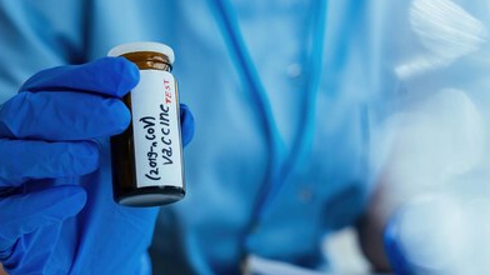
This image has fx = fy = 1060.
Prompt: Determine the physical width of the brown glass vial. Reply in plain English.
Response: Side to side, the width of the brown glass vial is about 3.2 centimetres.

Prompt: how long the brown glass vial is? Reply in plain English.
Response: The span of the brown glass vial along its longest direction is 7.7 centimetres.

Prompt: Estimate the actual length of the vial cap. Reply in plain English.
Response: The estimate for the length of the vial cap is 3.0 centimetres.

